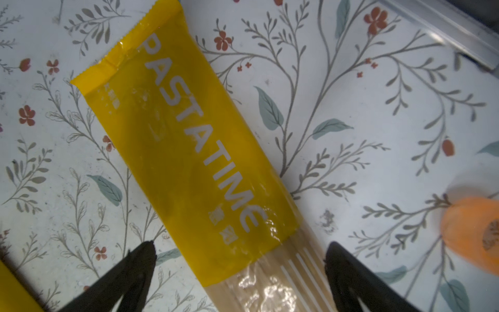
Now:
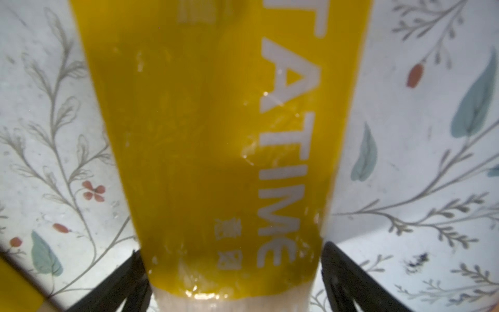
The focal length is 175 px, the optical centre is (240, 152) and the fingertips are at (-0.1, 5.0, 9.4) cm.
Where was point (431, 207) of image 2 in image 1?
[298, 175]
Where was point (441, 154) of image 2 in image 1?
[274, 142]
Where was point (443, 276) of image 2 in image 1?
[360, 224]
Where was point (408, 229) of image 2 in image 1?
[296, 197]
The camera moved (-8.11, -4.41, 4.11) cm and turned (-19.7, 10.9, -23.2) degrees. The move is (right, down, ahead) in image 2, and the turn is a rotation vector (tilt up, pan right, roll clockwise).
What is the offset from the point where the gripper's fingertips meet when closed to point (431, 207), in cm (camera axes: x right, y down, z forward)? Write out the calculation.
In image 1: (298, 175)
Lens distortion: small
Corrected for the turn = (298, 175) rotated by (19.7, -10.9, 23.2) degrees = (262, 130)
Parallax in x = 262 − 431 = -169 px
Pixels from centre = 262 − 240 = 22 px
Depth = (focal length × move right − pixels from centre × move ahead) / parallax = (175 × (-8.11) − 22 × 4.11) / (-169) = (-1419.25 − 90.42) / (-169) = -1509.67 / (-169) = 8.9 cm
Right of the camera = (x − centre x) × depth / focal length = (431 − 240) × 8.9 / 175 = 9.7 cm
Down from the camera = (y − centre y) × depth / focal length = (207 − 152) × 8.9 / 175 = 2.8 cm
From the fingertips = (right, down, depth) − fingertips = (9.7, 2.8, 8.9) − (-0.1, 5.0, 9.4) = (9.8, -2.2, -0.5) cm
Between the fingers? no
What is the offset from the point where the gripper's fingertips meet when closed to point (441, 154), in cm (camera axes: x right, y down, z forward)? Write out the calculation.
In image 1: (274, 142)
Lens distortion: small
Corrected for the turn = (274, 142) rotated by (19.7, -10.9, 23.2) degrees = (256, 89)
Parallax in x = 256 − 441 = -185 px
Pixels from centre = 256 − 240 = 16 px
Depth = (focal length × move right − pixels from centre × move ahead) / parallax = (175 × (-8.11) − 16 × 4.11) / (-185) = (-1419.25 − 65.76) / (-185) = -1485.01 / (-185) = 8.0 cm
Right of the camera = (x − centre x) × depth / focal length = (441 − 240) × 8.0 / 175 = 9.2 cm
Down from the camera = (y − centre y) × depth / focal length = (154 − 152) × 8.0 / 175 = 0.1 cm
From the fingertips = (right, down, depth) − fingertips = (9.2, 0.1, 8.0) − (-0.1, 5.0, 9.4) = (9.3, -4.9, -1.4) cm
Between the fingers? no
